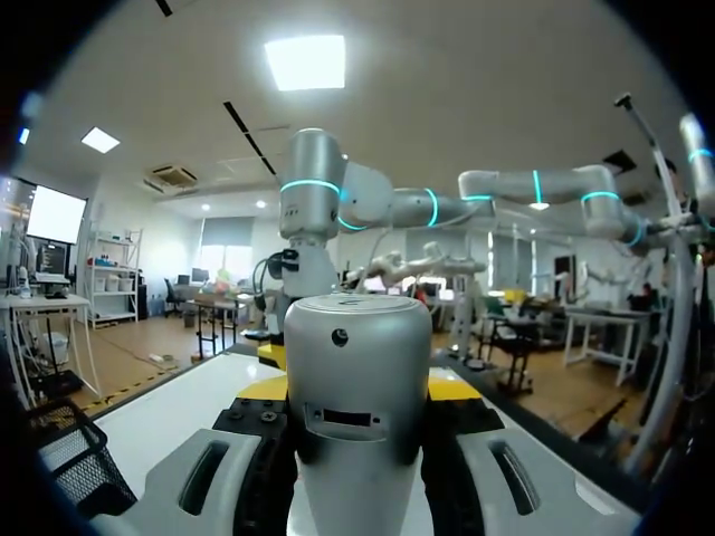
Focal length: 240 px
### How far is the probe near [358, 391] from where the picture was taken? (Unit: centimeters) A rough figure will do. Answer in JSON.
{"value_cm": 7}

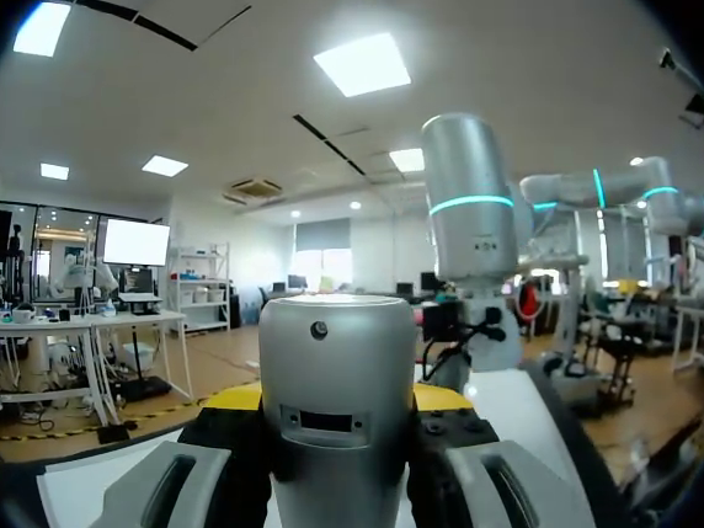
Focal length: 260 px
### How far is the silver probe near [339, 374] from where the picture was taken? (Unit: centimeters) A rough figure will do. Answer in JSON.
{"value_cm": 7}

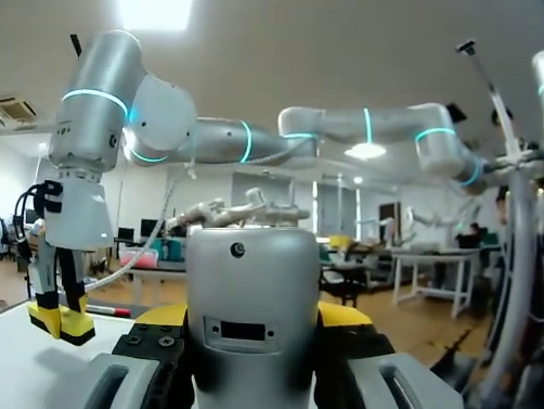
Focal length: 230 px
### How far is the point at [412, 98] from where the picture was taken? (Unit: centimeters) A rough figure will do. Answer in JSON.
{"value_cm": 234}

